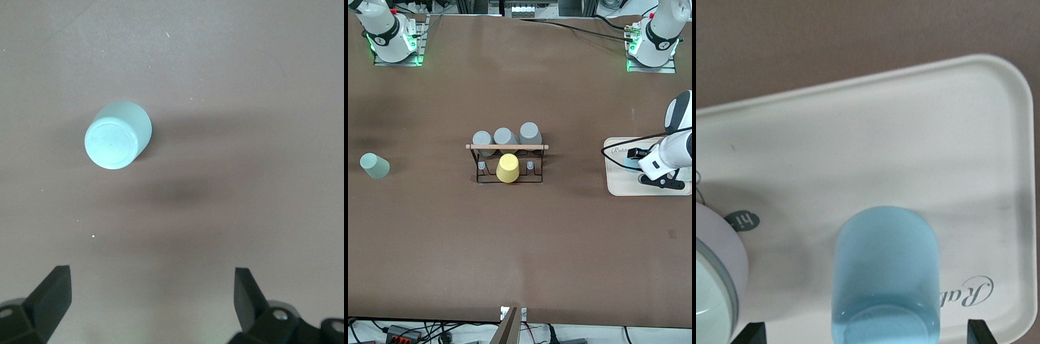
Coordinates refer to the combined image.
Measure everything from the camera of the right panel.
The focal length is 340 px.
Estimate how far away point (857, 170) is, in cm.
22.3
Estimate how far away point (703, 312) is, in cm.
24.0
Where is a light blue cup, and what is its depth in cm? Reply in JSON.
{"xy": [887, 287], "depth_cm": 16.6}
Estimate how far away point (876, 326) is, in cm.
16.5
